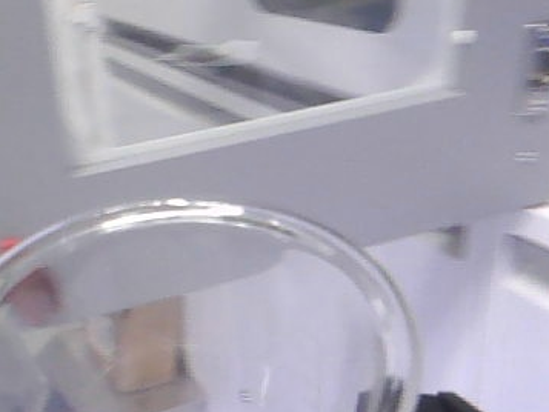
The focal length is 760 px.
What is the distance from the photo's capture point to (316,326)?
0.120 metres

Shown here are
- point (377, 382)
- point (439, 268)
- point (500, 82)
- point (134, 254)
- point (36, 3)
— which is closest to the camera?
point (377, 382)

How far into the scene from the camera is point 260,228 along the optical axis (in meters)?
0.121

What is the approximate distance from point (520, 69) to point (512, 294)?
0.533 ft

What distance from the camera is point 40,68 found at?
369 millimetres

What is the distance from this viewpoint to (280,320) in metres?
0.125

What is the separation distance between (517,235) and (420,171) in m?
0.110

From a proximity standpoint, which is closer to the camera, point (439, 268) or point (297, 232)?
point (297, 232)

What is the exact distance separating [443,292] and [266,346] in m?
0.525

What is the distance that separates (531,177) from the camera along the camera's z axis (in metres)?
0.569

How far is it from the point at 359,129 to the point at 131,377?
371 millimetres

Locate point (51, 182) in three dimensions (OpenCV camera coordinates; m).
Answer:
(-0.115, -0.013, 0.385)

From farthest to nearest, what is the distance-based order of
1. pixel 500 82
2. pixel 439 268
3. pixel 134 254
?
pixel 439 268 → pixel 500 82 → pixel 134 254

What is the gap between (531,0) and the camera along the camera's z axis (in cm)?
50.7

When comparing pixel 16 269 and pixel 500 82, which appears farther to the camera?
pixel 500 82

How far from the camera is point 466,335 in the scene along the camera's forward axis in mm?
617

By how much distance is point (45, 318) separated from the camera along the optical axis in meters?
0.116

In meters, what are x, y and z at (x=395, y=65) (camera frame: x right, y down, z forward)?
(0.076, -0.088, 0.498)

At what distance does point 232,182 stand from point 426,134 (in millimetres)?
141

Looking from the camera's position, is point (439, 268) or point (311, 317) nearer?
point (311, 317)

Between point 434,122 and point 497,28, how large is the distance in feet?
0.223

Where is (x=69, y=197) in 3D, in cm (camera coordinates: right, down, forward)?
(-10.6, -0.5, 39.0)

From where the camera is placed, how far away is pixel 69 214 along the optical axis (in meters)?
0.386
